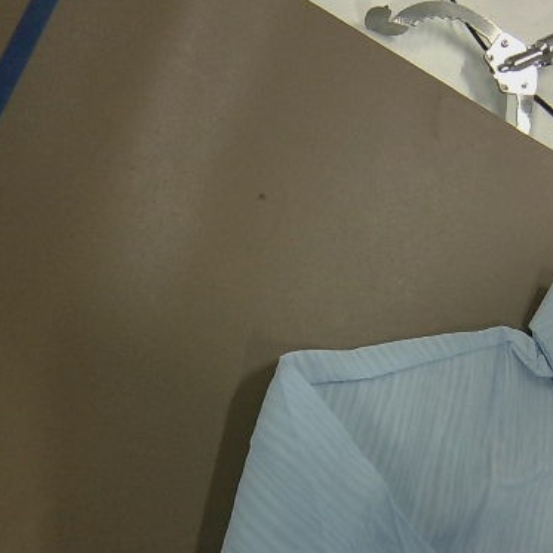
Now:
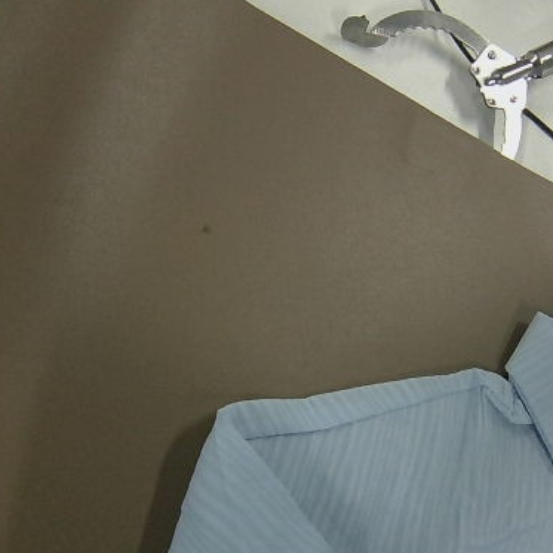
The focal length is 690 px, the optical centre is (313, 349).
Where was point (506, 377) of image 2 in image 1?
[529, 334]
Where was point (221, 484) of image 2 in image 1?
[286, 420]
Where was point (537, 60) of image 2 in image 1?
[546, 48]
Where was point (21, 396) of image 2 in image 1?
[108, 342]
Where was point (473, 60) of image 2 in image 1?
[487, 47]
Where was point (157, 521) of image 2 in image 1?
[227, 455]
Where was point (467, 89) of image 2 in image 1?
[481, 75]
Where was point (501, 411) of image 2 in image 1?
[526, 364]
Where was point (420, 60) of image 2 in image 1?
[437, 48]
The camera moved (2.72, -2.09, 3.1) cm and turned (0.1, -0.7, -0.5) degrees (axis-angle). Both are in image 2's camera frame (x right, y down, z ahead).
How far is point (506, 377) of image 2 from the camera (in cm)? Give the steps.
Same point in image 1: (529, 334)
Lens distortion: small
Without the rotation = (529, 334) rotated by (-0.1, 0.7, 0.5) degrees = (538, 337)
Shift in y = 337 - 377 = -40 px
Pixels from centre = 337 - 349 = -12 px
Depth = (focal length · move down - pixels from centre · move ahead) / shift = (690 · (-2.09) - (-12) · 3.1) / (-40) = (-1442.1 - (-37.2)) / (-40) = -1404.9 / (-40) = 35.1 cm
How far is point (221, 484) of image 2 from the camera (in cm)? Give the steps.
Same point in image 1: (286, 420)
Lens distortion: small
Without the rotation = (286, 420) rotated by (-0.1, 0.7, 0.5) degrees = (294, 421)
Shift in x = 294 - 221 = 73 px
Pixels from centre = 294 - 313 = -19 px
Depth = (focal length · move right - pixels from centre · move ahead) / shift = (690 · 2.72 - (-19) · 3.1) / 73 = (1876.8 - (-58.9)) / 73 = 1935.7 / 73 = 26.5 cm
